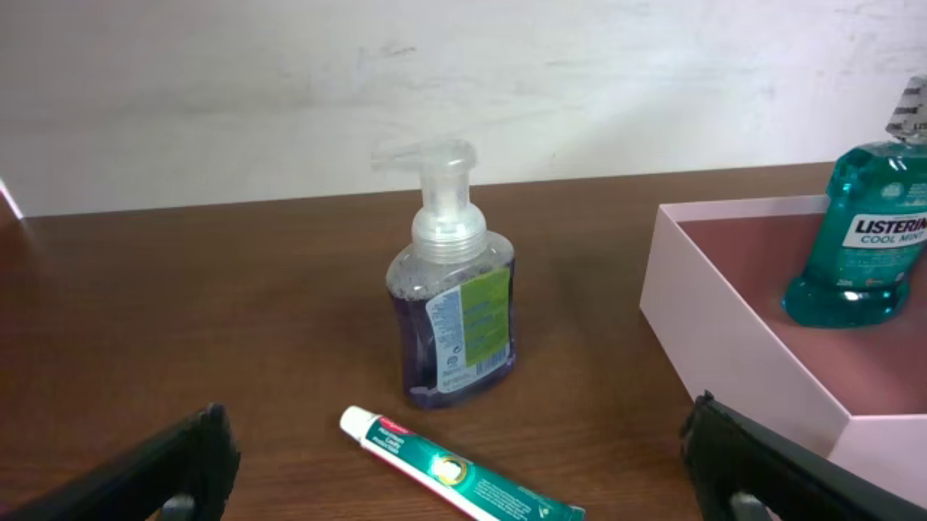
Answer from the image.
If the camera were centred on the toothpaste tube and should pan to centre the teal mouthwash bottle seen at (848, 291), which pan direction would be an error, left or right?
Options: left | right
left
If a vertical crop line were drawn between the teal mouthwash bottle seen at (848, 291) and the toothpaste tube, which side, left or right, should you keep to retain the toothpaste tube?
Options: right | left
left
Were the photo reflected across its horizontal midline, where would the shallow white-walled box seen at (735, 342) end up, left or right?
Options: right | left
right
